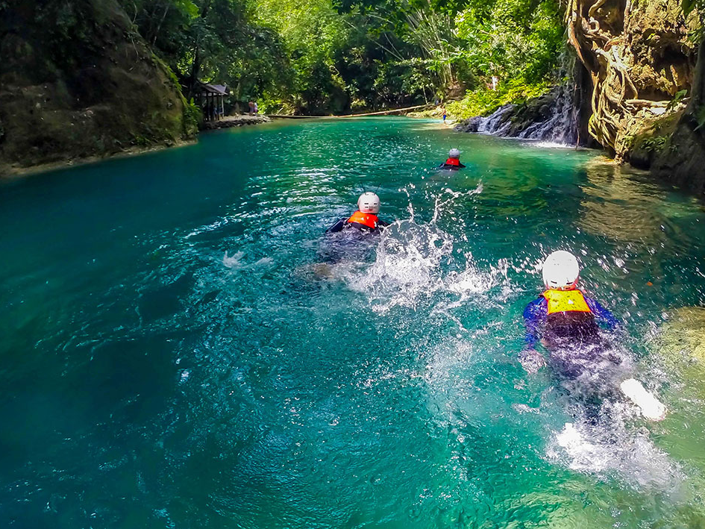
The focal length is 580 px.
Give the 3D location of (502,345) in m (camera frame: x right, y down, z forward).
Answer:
(1.42, 0.75, 5.45)

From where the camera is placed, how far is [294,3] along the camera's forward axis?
146 ft

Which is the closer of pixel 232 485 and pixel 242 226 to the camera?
pixel 232 485

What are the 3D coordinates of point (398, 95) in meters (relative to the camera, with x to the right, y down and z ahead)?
(3.94, -14.31, 47.83)

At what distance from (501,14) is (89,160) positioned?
60.6 ft

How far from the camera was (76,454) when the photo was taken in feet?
14.1

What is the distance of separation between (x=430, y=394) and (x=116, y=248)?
20.6 ft

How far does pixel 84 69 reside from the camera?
751 inches

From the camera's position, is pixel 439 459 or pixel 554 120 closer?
pixel 439 459

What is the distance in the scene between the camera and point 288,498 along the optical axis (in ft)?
12.4

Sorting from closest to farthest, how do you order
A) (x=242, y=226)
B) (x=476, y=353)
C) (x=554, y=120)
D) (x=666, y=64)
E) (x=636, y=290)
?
(x=476, y=353)
(x=636, y=290)
(x=242, y=226)
(x=666, y=64)
(x=554, y=120)

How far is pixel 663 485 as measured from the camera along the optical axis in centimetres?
357

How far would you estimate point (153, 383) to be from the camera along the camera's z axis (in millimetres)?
5240

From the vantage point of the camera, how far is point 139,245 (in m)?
9.33

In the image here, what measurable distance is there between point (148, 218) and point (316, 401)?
24.4ft

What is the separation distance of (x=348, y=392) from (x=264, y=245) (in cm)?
453

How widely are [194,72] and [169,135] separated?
668 cm

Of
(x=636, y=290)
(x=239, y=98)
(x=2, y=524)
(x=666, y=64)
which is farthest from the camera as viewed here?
(x=239, y=98)

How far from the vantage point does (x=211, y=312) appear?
6703mm

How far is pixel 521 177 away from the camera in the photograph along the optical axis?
13.9m

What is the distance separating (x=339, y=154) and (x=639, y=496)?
17445 mm

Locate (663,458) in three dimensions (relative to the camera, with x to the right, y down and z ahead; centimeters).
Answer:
(205, 127, 379)

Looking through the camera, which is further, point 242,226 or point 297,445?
point 242,226
